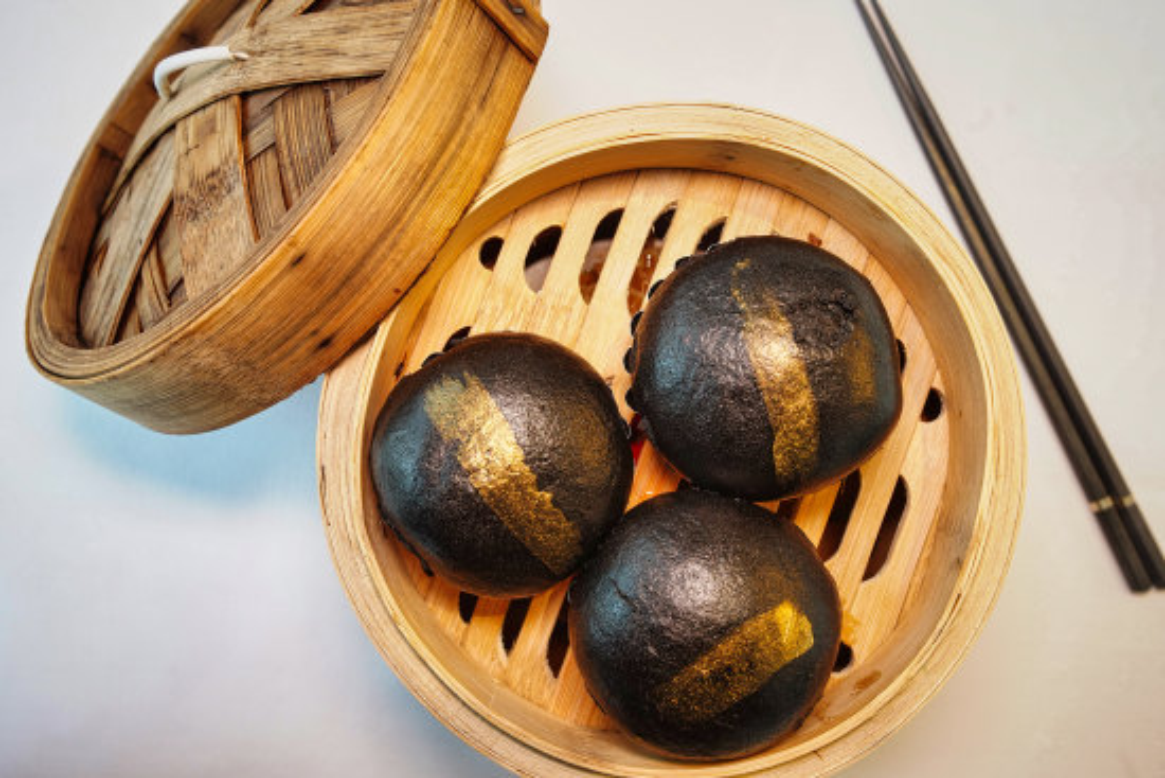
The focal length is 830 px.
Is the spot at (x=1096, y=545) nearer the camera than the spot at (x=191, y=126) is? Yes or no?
no
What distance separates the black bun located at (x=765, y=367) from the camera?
Around 19.3 centimetres.
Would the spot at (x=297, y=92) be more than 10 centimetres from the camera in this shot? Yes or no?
yes
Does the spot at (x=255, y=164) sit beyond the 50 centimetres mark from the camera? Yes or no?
no
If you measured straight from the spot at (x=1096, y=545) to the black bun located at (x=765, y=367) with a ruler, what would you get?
About 16.7 centimetres apart.
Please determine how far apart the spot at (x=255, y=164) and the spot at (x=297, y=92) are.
2.1 centimetres or so.
